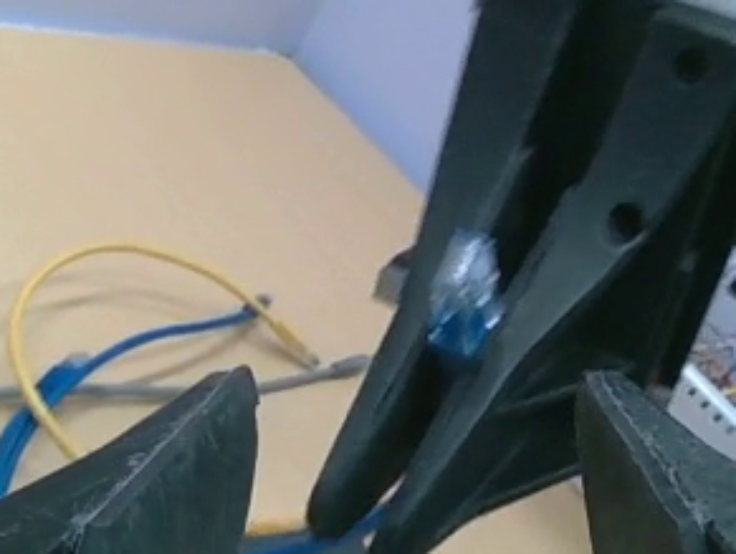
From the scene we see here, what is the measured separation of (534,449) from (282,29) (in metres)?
0.92

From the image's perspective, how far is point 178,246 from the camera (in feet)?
2.31

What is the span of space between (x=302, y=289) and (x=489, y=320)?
0.56m

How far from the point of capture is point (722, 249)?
0.22m

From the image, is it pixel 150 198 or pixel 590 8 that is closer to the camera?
pixel 590 8

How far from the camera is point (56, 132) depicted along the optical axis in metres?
0.73

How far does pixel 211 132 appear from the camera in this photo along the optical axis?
856mm

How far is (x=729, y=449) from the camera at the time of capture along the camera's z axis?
623mm

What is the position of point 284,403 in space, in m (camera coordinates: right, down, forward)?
(-0.052, 0.080, 0.635)

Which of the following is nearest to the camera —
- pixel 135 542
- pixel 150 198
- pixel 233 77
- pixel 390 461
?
pixel 135 542

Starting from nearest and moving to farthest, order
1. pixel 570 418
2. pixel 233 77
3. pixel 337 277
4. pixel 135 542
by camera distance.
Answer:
pixel 135 542 < pixel 570 418 < pixel 337 277 < pixel 233 77

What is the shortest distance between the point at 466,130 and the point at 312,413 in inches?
17.90

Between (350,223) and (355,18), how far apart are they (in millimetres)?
297

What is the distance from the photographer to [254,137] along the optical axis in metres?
0.89

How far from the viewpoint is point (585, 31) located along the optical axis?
20.3cm

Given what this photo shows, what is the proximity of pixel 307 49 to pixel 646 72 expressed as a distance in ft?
3.08

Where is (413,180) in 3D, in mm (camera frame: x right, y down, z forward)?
(48, -100, 1029)

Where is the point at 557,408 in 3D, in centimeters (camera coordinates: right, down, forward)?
(4.0, 2.7, 20.4)

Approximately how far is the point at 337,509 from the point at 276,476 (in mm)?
406

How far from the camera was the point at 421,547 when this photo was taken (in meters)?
0.18

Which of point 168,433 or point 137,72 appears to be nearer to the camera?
point 168,433

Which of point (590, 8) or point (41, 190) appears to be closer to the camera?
point (590, 8)

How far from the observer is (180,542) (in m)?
0.11
